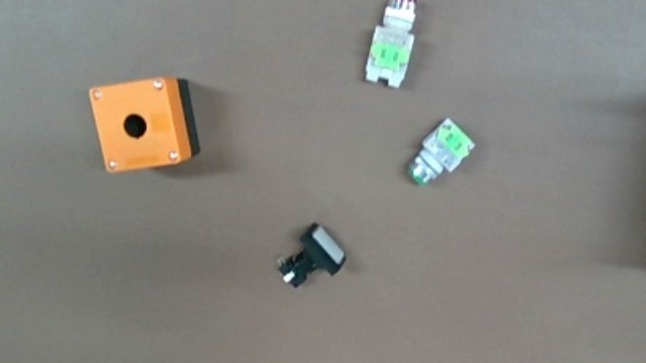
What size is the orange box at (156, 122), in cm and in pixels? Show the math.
Real size ≈ 8.8 cm
Opposite edges: (97, 132), (193, 116)
Apparent size = √((193 − 97)² + (132 − 116)²) = 97 px
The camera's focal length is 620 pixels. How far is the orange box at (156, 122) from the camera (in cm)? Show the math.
Distance from the camera = focal length × real size ÷ apparent size = 620 × 8.8 ÷ 97 = 56.2 cm
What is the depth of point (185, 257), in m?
0.650
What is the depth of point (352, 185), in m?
0.626
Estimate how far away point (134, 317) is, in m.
0.668
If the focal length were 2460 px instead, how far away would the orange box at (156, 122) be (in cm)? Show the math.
Distance from the camera = focal length × real size ÷ apparent size = 2460 × 8.8 ÷ 97 = 223.2 cm
